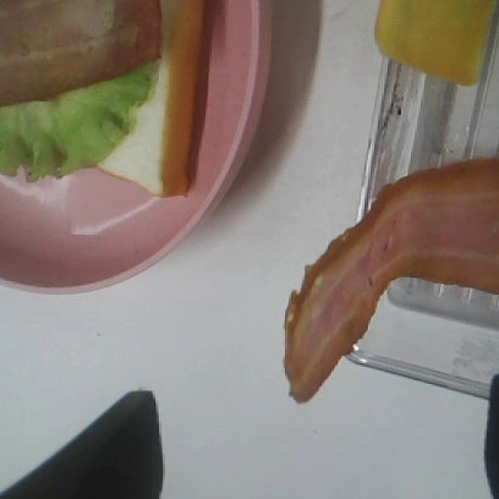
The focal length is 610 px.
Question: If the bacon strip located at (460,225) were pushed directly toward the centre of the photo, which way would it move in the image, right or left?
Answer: left

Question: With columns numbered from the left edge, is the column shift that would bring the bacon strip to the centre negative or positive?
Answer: negative

